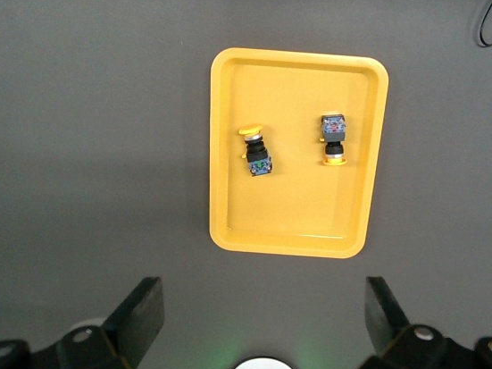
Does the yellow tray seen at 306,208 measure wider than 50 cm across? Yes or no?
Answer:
no
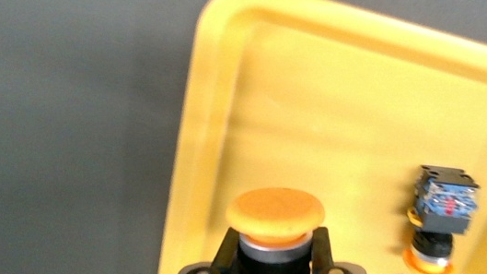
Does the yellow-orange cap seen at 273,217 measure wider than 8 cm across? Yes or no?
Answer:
no
